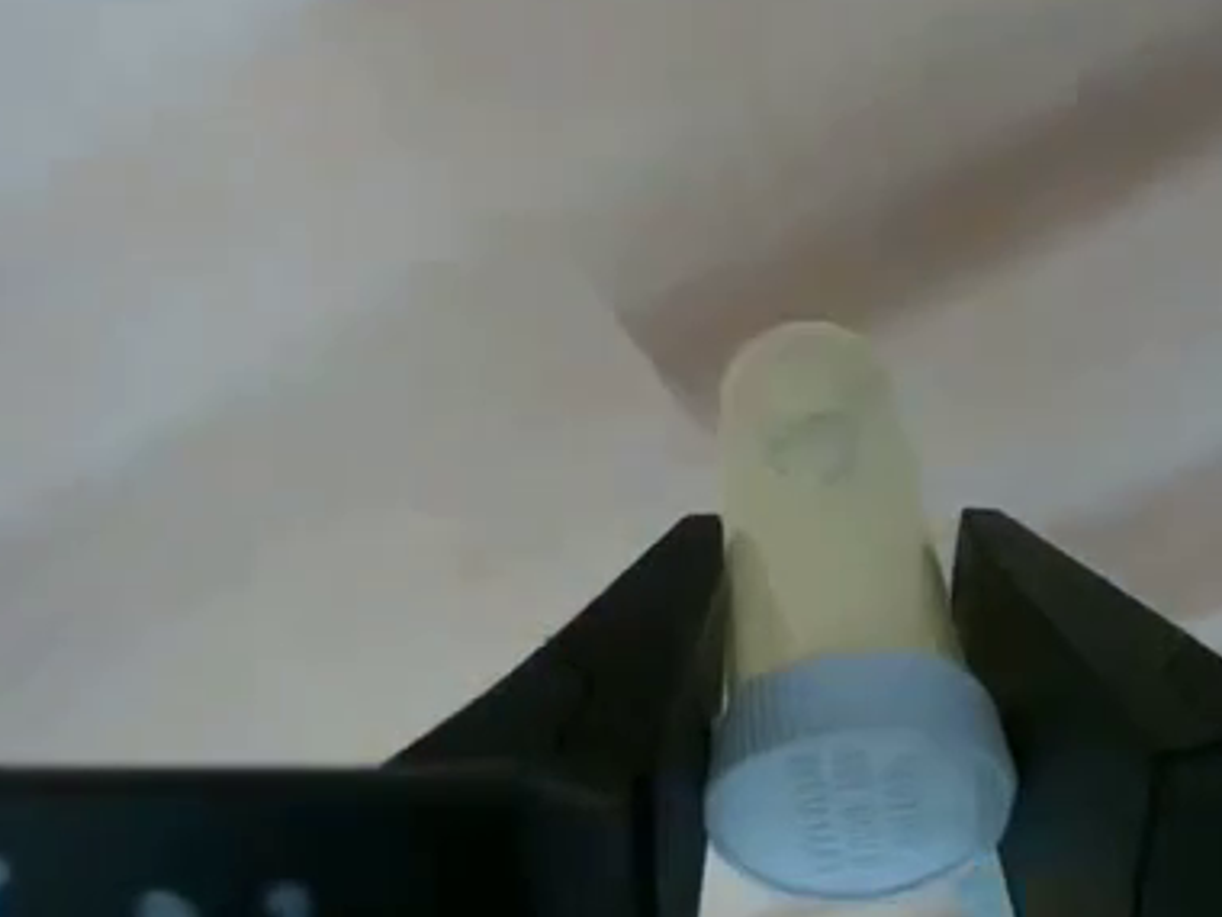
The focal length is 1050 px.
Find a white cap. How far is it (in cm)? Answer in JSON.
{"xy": [863, 777], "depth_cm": 7.9}
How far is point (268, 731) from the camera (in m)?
0.216
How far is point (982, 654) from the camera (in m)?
0.091
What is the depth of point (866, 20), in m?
0.142
